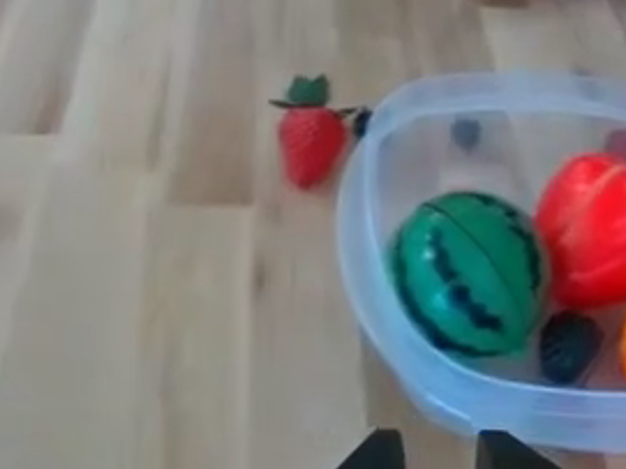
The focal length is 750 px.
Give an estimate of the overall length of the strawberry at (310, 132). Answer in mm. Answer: Probably 49 mm.
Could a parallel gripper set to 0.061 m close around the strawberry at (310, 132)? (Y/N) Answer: Y.
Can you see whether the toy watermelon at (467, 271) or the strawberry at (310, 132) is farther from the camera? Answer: The strawberry is further.
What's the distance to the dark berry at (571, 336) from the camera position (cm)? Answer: 27.2 cm.
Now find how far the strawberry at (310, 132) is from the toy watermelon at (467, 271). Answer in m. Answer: Around 0.126 m.
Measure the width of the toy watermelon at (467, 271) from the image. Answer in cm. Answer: The toy watermelon at (467, 271): about 5.1 cm.
